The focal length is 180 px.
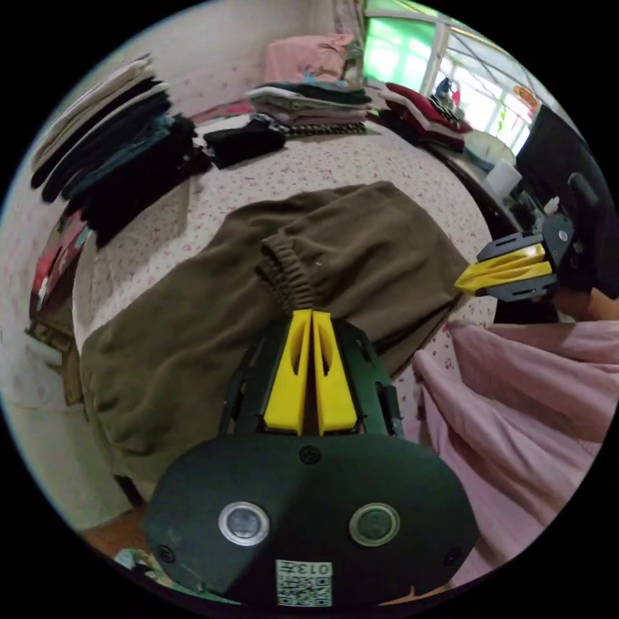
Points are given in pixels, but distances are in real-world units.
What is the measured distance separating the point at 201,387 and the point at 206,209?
1.418 ft

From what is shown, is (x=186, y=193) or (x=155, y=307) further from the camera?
(x=186, y=193)

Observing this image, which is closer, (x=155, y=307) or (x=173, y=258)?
(x=155, y=307)

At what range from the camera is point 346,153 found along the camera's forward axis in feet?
1.662

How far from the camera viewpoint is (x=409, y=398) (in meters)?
0.264

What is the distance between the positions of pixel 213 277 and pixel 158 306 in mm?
112

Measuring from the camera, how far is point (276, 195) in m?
0.407

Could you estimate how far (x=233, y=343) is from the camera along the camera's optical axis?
0.264 m

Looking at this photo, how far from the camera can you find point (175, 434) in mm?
198

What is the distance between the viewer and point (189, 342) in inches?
9.89

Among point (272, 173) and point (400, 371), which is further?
point (272, 173)

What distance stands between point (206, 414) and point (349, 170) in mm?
710

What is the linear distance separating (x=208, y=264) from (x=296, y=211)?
207 millimetres

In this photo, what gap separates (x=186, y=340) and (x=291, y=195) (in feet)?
1.343

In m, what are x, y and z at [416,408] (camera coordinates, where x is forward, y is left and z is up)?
(0.258, -0.182, -0.161)

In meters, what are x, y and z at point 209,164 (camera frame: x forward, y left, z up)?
(0.457, 0.364, 0.542)

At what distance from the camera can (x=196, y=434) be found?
20.7 cm

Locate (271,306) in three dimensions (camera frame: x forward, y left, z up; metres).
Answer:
(0.284, 0.063, 0.013)

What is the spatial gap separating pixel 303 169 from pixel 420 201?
1.235 ft

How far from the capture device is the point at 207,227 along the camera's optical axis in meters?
0.365

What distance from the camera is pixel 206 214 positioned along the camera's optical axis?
381mm
